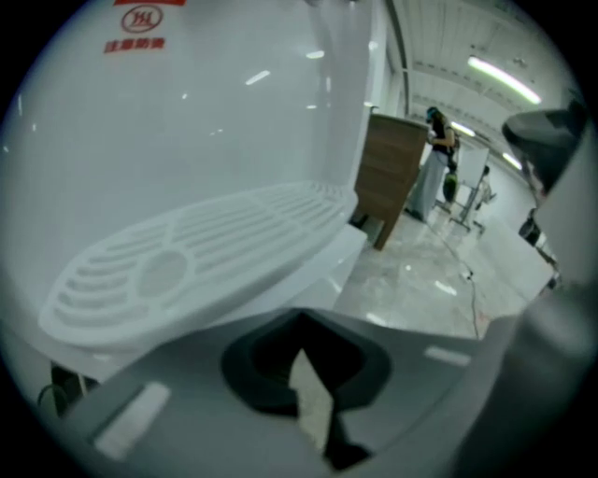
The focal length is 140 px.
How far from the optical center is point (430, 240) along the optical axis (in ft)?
3.543

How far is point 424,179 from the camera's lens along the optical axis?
1.291m

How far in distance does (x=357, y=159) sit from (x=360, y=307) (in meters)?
0.549

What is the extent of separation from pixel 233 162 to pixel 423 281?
1.005 metres

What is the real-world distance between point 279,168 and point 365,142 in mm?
772

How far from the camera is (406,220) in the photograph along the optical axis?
135.4cm

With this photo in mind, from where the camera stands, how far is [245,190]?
89 mm

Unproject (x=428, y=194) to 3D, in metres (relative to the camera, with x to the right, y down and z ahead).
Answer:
(1.576, -0.550, 1.333)

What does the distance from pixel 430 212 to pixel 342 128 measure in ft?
6.734

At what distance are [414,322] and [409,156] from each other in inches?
30.26

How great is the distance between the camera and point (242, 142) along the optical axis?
73mm

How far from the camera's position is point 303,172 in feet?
0.409

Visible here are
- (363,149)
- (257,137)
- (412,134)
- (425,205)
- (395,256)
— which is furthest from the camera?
(425,205)

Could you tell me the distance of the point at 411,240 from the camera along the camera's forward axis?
101.0 cm

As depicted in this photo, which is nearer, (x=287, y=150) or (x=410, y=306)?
(x=287, y=150)

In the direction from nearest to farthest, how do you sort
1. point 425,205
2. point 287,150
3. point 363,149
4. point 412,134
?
point 287,150 < point 412,134 < point 363,149 < point 425,205

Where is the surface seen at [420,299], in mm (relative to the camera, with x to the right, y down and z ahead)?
(615, 305, 555)

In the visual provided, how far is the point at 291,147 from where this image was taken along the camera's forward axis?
0.102m

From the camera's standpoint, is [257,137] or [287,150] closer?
[257,137]

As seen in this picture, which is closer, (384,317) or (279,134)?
(279,134)

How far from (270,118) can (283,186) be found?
5.3cm

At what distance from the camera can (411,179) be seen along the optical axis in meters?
0.566

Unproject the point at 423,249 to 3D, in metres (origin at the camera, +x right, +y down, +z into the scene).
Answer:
(1.004, 0.084, 0.928)
